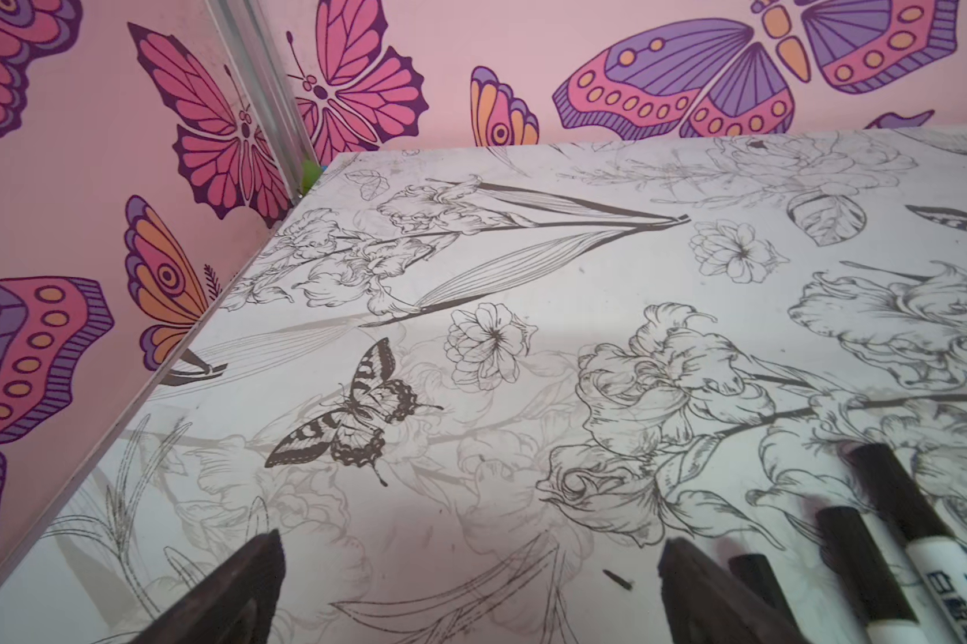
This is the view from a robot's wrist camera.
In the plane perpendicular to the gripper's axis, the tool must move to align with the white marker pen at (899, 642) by 13.3 centimetres right and 4.4 centimetres down.
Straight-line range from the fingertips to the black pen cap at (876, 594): 14.2 centimetres.
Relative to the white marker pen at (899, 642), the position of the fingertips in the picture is higher.
